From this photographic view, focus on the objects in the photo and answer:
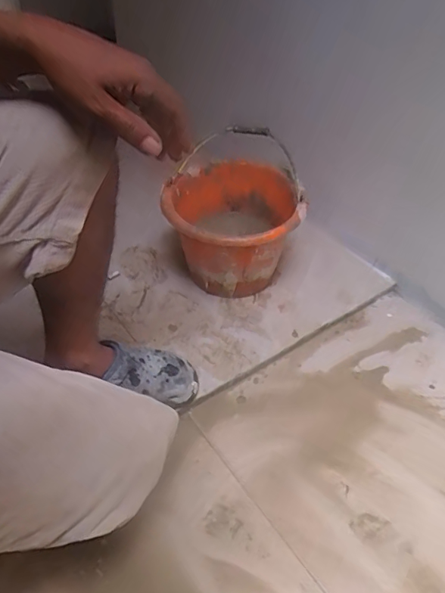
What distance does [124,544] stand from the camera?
23.87 inches

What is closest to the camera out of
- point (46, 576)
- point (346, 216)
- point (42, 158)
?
point (42, 158)

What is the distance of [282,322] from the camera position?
880mm

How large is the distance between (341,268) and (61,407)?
71.5cm

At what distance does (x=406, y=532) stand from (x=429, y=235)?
534 mm

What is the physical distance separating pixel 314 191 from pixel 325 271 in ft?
0.65

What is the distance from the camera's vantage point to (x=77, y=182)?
1.462 feet

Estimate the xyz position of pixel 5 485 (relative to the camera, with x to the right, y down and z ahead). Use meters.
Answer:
(-0.182, 0.160, 0.386)

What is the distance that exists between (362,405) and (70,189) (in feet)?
1.93

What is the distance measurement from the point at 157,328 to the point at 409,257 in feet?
1.75

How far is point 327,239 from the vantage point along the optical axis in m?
1.05

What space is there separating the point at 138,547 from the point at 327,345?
18.53 inches

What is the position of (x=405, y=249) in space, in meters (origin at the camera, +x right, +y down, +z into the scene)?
(0.376, -0.097, 0.944)

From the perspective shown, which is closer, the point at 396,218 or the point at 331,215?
the point at 396,218

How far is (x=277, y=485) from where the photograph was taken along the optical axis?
677 millimetres

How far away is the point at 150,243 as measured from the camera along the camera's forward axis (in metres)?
1.07

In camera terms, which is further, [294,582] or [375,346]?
[375,346]

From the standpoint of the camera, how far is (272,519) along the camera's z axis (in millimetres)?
641

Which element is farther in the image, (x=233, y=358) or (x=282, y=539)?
(x=233, y=358)

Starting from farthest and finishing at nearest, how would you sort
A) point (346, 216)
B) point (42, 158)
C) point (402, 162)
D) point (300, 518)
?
point (346, 216) → point (402, 162) → point (300, 518) → point (42, 158)

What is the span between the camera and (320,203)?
1051mm

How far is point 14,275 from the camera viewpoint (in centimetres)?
49.4

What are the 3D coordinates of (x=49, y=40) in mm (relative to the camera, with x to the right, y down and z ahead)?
(-142, -211, 378)
